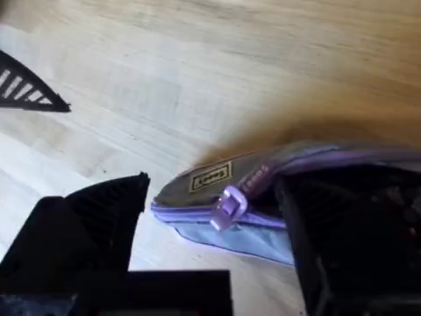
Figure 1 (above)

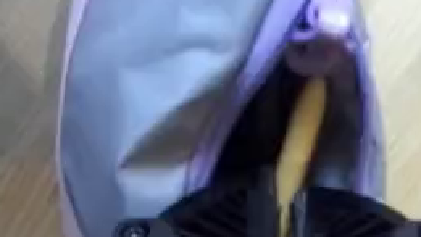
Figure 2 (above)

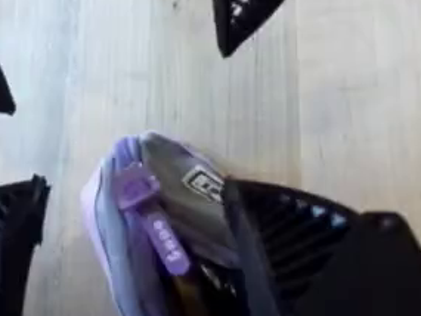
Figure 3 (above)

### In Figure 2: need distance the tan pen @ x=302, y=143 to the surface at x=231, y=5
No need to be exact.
Somewhere around 5 centimeters.

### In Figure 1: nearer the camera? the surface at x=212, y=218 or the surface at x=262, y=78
The nearer one is the surface at x=212, y=218.

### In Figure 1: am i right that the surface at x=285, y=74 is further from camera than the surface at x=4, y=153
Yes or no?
No.

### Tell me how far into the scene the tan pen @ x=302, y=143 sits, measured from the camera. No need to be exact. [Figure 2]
18 centimeters, roughly.

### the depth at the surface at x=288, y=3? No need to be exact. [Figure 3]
Its depth is about 35 centimeters.

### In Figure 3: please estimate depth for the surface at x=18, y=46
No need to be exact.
Somewhere near 34 centimeters.

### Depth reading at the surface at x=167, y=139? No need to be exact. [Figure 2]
The surface at x=167, y=139 sits about 18 centimeters away.

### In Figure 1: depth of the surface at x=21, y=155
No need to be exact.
I'd say 42 centimeters.

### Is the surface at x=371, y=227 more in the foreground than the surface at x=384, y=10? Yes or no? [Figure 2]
Yes.

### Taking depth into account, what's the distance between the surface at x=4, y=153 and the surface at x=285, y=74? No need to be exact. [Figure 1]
Around 38 centimeters, point to point.

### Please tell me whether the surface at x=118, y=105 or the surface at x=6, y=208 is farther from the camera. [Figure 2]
It's the surface at x=6, y=208.

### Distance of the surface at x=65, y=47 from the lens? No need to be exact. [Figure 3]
The depth is 34 centimeters.

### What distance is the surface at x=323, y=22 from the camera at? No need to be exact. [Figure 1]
About 28 centimeters.

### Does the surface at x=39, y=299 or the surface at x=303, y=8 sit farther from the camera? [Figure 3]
Farther: the surface at x=303, y=8

